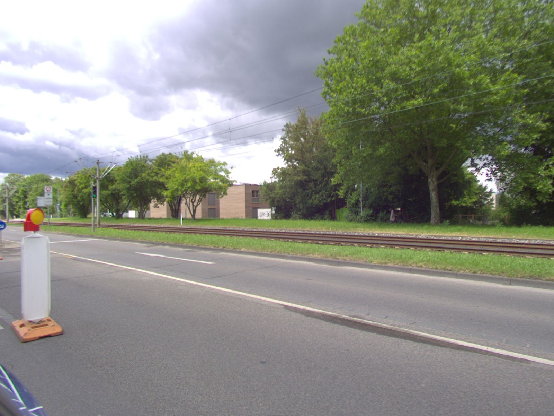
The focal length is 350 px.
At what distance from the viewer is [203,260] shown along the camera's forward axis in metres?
10.9

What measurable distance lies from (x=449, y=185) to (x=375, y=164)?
33.2ft

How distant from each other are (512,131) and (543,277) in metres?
15.0

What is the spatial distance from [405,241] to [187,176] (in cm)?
2539

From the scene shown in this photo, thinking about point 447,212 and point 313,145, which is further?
point 313,145

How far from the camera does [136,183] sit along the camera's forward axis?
141 ft

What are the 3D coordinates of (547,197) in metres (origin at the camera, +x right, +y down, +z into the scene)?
(16.31, -0.60, 20.64)

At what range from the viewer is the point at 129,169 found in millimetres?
42732

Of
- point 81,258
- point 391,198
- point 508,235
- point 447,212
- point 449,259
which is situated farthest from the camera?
point 447,212

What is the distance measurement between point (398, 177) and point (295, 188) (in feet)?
46.9

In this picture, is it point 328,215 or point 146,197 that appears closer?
point 328,215

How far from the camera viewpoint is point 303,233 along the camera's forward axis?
23.5 meters

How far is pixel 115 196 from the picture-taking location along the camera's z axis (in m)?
50.0

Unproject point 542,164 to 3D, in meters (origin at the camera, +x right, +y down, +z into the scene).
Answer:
(15.30, -2.42, 19.74)

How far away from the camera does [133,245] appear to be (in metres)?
15.7

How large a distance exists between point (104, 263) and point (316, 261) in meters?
6.13

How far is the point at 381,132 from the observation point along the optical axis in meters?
23.9

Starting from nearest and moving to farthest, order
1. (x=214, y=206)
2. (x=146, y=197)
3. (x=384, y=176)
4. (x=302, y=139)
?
(x=384, y=176)
(x=302, y=139)
(x=146, y=197)
(x=214, y=206)

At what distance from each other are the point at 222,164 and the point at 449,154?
23.7 metres

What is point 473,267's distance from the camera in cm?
759

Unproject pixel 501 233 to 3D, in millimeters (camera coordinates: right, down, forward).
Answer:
(11459, 1248, 17509)

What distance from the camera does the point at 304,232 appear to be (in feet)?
77.8

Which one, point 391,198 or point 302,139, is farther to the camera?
point 302,139
